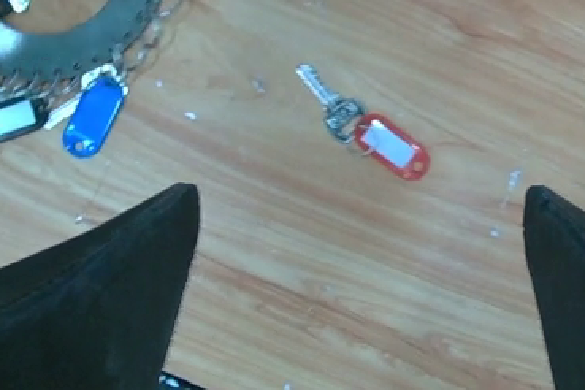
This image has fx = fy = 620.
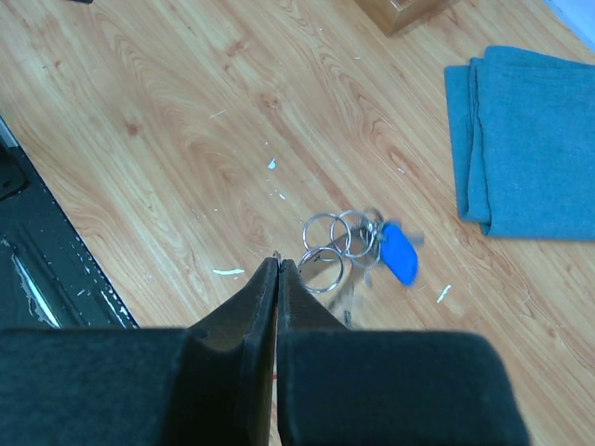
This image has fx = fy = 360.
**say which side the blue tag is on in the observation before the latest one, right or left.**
Left.

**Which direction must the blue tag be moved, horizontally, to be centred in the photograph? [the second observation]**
Left.

